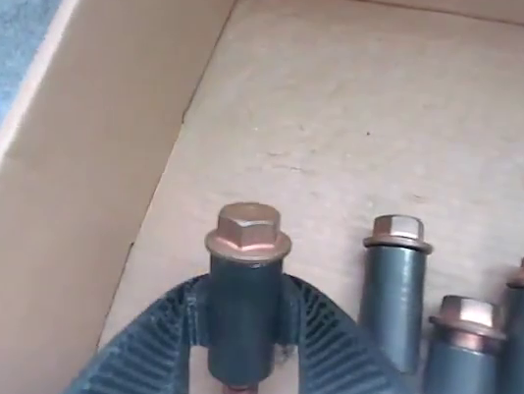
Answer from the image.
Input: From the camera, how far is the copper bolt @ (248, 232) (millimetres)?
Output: Its depth is about 105mm.
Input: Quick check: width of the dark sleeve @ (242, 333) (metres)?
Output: About 0.019m, judging by the image.
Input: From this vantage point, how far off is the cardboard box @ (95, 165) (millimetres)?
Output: The camera is 139mm from the cardboard box @ (95, 165).
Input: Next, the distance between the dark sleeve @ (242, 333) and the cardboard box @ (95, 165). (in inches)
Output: Roughly 2.8in in a straight line.
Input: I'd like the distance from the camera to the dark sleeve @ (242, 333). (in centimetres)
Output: It's 11.0cm away.
